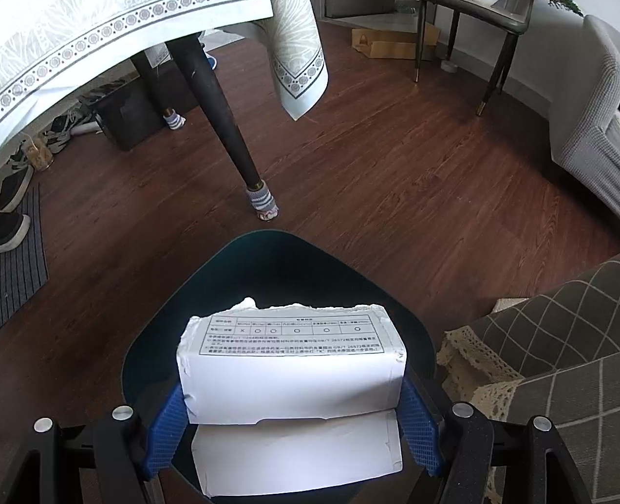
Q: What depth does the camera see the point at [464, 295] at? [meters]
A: 0.547m.
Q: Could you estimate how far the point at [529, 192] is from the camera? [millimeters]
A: 716mm.
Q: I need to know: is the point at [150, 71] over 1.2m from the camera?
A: No.
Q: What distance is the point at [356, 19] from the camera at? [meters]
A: 1.637m.
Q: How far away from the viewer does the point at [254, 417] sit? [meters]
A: 0.087m.
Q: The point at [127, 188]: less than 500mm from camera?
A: No.
